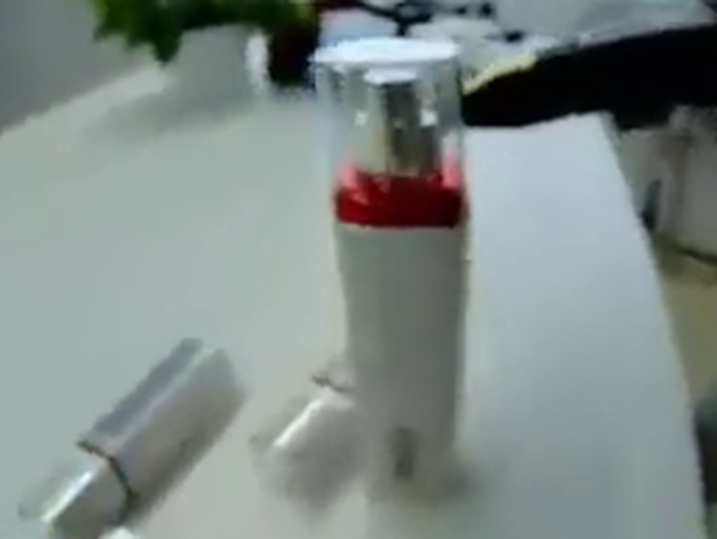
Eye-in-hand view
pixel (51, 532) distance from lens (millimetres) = 193
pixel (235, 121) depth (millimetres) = 786
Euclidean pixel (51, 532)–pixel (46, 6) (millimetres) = 2627
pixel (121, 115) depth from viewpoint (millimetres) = 971
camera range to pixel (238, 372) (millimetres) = 301
